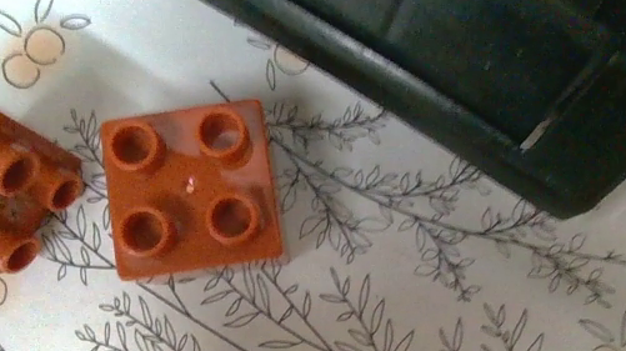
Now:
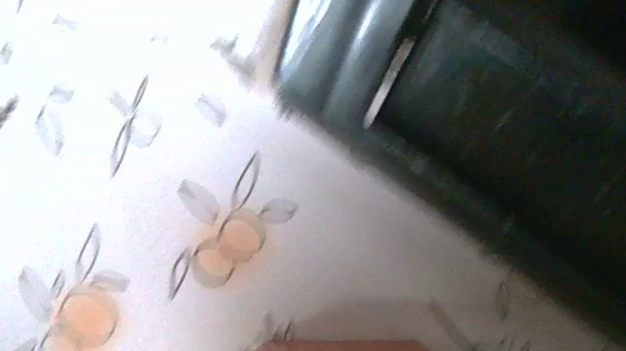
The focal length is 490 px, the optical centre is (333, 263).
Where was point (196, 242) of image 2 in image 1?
[4, 54]
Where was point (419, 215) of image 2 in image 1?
[196, 13]
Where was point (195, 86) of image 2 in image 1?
out of view
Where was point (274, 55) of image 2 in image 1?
out of view
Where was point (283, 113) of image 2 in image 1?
out of view
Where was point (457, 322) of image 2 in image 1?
[235, 96]
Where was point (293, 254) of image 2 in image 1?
[91, 55]
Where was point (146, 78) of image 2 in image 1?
out of view
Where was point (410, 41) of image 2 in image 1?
out of view
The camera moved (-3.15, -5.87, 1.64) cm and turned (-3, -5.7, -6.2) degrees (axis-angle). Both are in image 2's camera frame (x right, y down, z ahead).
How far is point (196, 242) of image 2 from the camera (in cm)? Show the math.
Match in image 1: (4, 54)
Lens distortion: small
Corrected for the turn = (4, 54) rotated by (3, 5.7, 6.2) degrees = (88, 5)
Shift in y = 5 − 242 = -237 px
Pixels from centre = 5 − 263 = -258 px
Depth = (focal length × move down − pixels from centre × move ahead) / shift = (490 × (-5.87) − (-258) × 1.64) / (-237) = (-2876.3 − (-423.12)) / (-237) = -2453.18 / (-237) = 10.4 cm
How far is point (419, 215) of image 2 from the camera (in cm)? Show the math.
Match in image 1: (196, 13)
Lens distortion: small
Corrected for the turn = (196, 13) rotated by (3, 5.7, 6.2) degrees = (273, -26)
Shift in y = -26 − 215 = -241 px
Pixels from centre = -26 − 263 = -289 px
Depth = (focal length × move down − pixels from centre × move ahead) / shift = (490 × (-5.87) − (-289) × 1.64) / (-241) = (-2876.3 − (-473.96)) / (-241) = -2402.34 / (-241) = 10.0 cm
